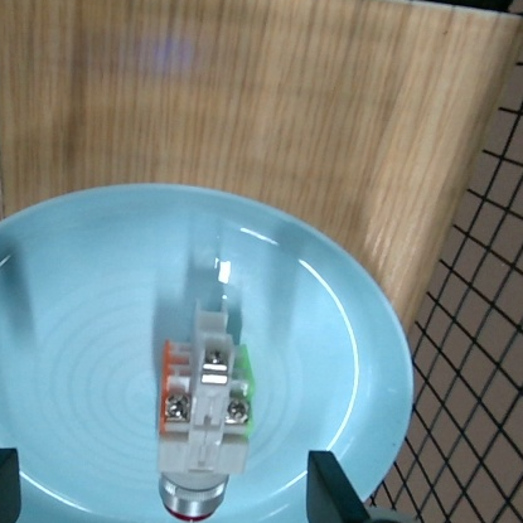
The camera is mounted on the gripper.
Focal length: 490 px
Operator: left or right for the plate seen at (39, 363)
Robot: left
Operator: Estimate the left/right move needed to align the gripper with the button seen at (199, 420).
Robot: 12 mm to the right
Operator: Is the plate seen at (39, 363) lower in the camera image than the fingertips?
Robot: no
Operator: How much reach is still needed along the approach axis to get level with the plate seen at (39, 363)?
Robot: 30 mm
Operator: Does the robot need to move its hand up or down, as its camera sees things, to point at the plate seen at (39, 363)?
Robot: up
